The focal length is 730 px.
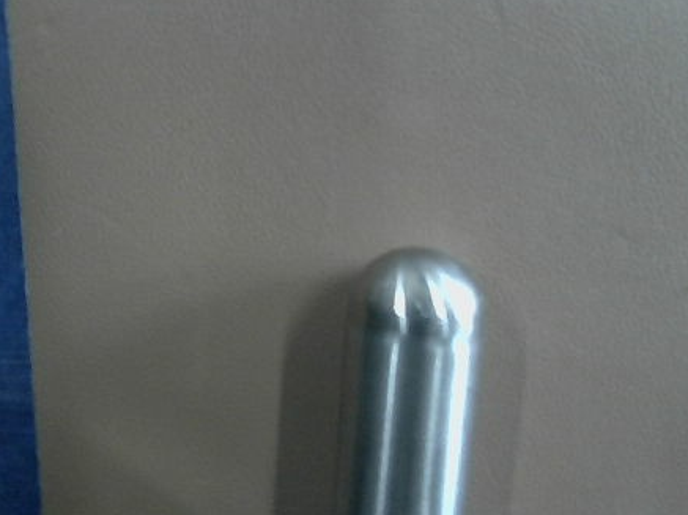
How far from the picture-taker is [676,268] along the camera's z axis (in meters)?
0.14

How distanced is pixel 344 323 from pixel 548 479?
54 mm

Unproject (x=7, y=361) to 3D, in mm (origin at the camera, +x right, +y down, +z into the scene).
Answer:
(-66, 20, 145)

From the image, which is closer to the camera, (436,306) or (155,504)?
(436,306)

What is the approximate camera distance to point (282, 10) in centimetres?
12.9

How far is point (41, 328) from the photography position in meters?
0.14

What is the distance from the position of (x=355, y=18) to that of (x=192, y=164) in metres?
0.04

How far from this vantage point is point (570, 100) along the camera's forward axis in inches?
5.24

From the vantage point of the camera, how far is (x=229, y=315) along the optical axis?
14.3 centimetres

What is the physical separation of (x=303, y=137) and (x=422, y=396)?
0.05 metres

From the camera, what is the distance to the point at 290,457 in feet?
0.49

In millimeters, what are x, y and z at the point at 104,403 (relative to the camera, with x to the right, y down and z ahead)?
(-47, 29, 147)

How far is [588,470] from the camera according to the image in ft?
0.50

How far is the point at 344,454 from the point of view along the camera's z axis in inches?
5.68

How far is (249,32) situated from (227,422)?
2.99 inches

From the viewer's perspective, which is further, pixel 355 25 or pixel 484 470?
pixel 484 470

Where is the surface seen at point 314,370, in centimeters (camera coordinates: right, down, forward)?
(-0.6, 2.2, 14.6)

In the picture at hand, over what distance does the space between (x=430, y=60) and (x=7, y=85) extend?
0.08 meters

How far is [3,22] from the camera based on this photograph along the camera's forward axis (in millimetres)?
129

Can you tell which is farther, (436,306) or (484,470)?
(484,470)

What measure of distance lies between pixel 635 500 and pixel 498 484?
0.095 feet
